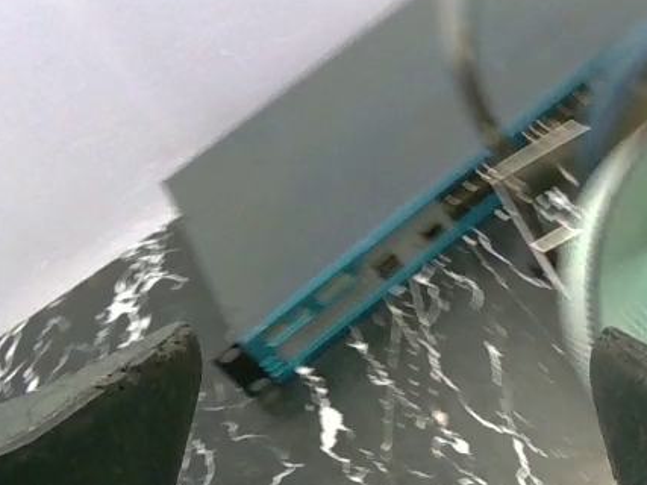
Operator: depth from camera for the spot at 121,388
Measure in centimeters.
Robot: 11.2 centimeters
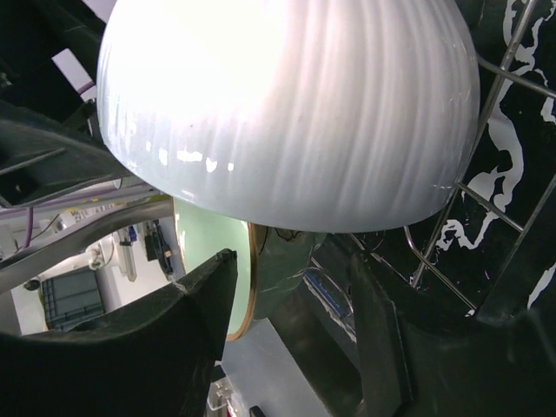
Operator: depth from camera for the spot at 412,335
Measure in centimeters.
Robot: 6.2 centimeters
